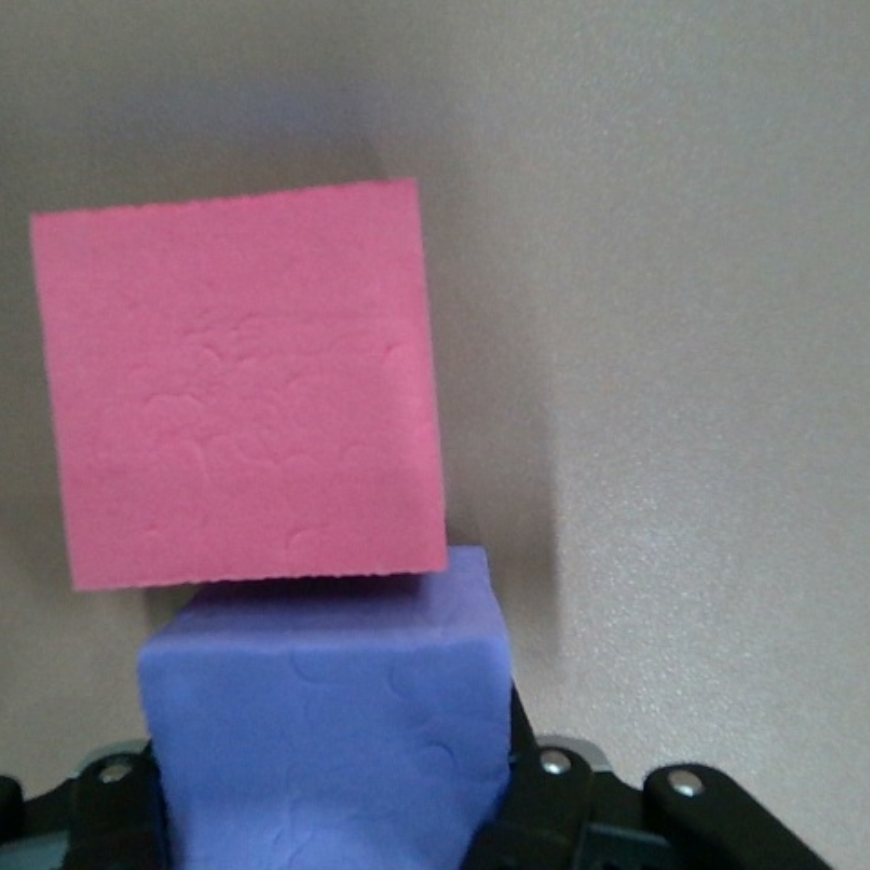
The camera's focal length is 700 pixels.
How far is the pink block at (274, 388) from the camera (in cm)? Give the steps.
Real span ≈ 5.9 cm
Opposite edges: (52, 408), (432, 374)
Span in the image = √((432 - 52)² + (408 - 374)²) = 382 px
Depth = focal length × real span / span in the image = 700 × 5.9 / 382 = 10.8 cm
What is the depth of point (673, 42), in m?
0.156
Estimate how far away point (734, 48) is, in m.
0.155
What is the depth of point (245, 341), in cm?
10.6
